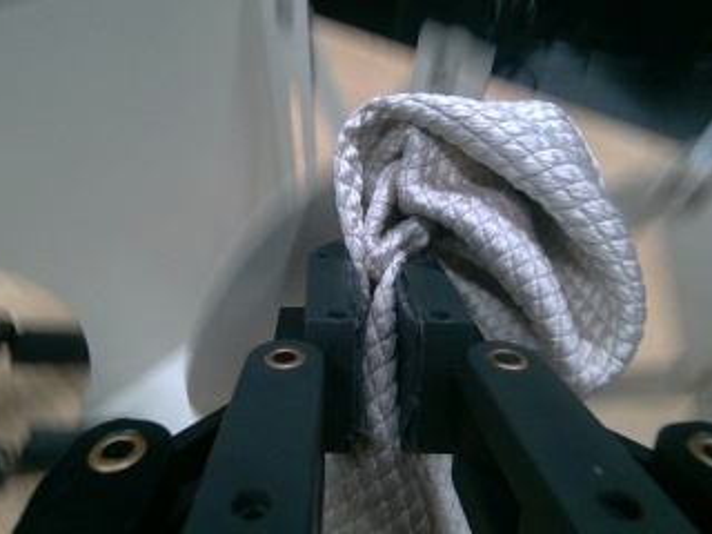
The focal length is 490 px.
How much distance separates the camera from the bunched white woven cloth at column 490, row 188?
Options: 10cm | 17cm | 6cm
10cm

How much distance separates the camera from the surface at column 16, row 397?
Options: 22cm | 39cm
22cm

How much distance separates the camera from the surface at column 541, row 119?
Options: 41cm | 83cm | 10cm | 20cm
10cm

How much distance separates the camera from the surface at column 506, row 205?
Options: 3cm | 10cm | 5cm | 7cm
10cm

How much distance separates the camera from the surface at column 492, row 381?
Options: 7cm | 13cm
7cm

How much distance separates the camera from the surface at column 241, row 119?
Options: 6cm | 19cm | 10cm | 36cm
19cm

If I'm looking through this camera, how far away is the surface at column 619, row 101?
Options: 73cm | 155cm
155cm

